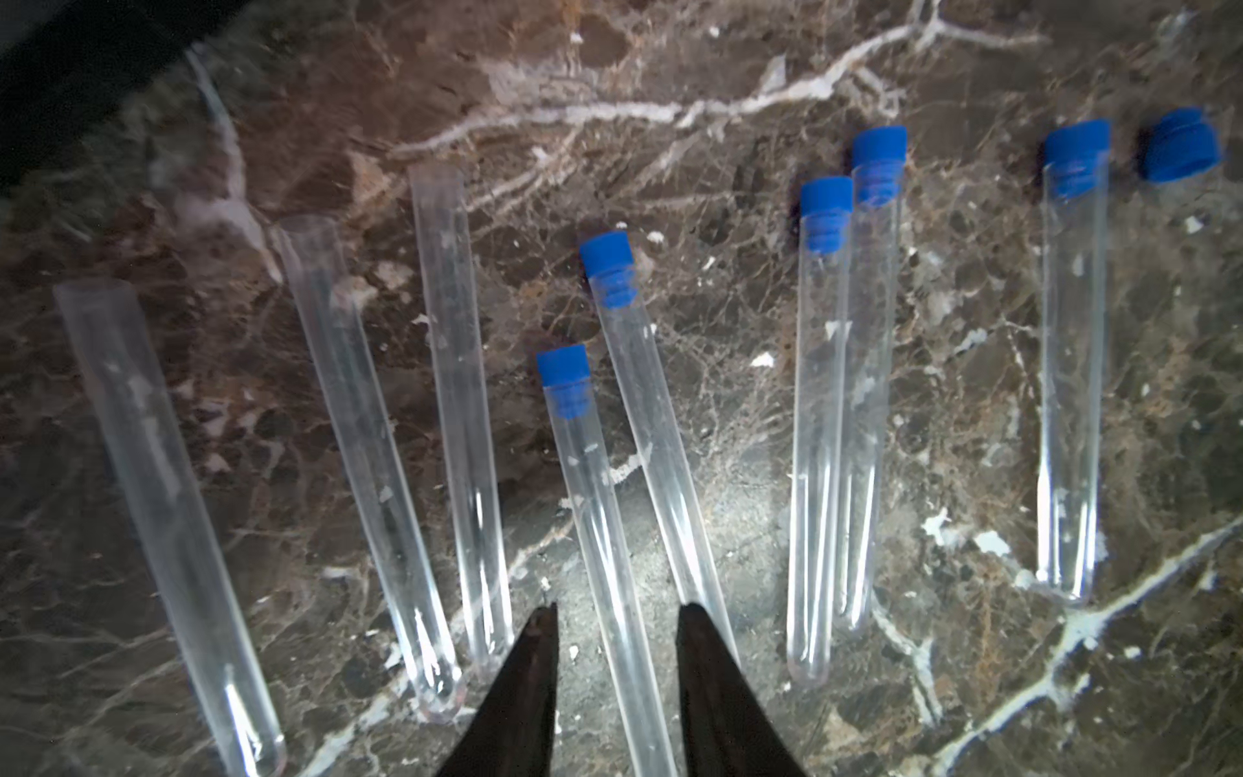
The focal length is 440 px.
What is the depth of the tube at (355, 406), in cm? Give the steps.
True size ≈ 15.9 cm
Edges: (302, 216), (444, 721)
Size in pixels = √((444 − 302)² + (721 − 216)²) = 525 px
Depth = focal length × true size / size in pixels = 440 × 15.9 / 525 = 13.3 cm
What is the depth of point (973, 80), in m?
0.15
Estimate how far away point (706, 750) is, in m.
0.07
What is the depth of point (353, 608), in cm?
14.1
